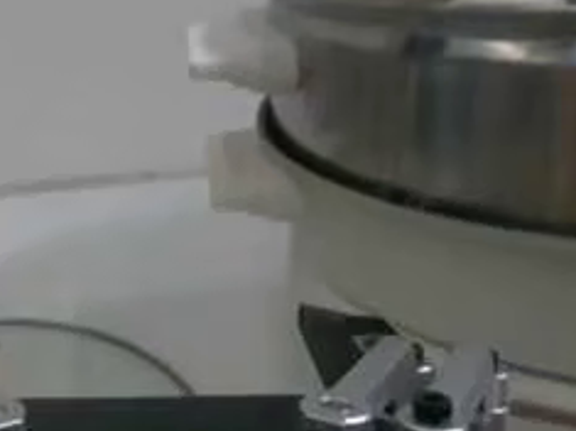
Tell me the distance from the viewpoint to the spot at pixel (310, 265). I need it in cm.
38.3 cm
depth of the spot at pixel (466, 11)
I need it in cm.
26.6 cm
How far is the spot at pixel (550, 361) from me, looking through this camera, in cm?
31.3 cm
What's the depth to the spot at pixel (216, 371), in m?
0.470 m
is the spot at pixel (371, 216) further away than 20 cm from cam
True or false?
true
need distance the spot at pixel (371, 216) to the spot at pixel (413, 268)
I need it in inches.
1.0 in
